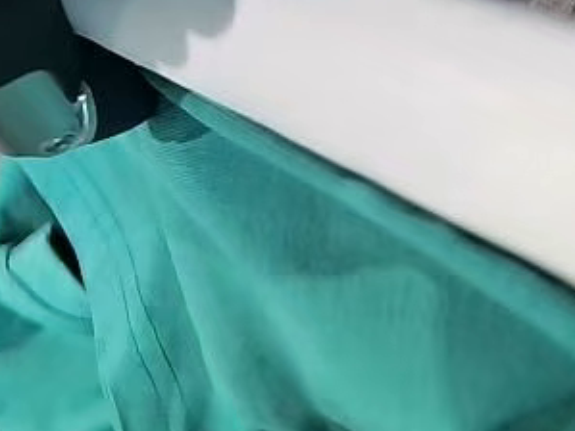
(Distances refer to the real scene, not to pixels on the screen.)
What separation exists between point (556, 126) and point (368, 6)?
23 mm

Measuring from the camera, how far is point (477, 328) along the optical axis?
0.079 metres

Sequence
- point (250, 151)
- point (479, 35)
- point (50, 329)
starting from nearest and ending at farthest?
point (479, 35) < point (250, 151) < point (50, 329)

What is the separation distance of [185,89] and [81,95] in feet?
0.051

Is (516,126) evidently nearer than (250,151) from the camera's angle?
Yes

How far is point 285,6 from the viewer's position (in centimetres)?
6.8

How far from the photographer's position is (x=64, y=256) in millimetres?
168

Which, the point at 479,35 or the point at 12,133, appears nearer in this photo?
the point at 479,35

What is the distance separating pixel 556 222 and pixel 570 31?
0.064ft

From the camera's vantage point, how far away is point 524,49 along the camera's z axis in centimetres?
5.9

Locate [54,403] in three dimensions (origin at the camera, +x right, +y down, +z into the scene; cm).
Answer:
(-6.8, 5.4, 18.5)

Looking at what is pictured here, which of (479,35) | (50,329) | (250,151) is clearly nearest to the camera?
(479,35)

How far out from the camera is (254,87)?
0.074 metres

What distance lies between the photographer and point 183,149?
9.7cm

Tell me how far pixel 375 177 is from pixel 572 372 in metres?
0.032

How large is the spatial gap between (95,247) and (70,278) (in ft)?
0.090

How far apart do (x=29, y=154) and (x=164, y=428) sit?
8.6 centimetres

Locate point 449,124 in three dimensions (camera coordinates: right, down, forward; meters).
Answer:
(0.017, -0.010, 0.065)

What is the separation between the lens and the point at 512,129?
6.2 cm

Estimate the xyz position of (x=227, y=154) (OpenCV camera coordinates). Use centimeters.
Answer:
(-0.9, -0.9, 9.2)

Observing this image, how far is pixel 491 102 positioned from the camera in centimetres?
6.2

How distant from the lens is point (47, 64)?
3.05 inches
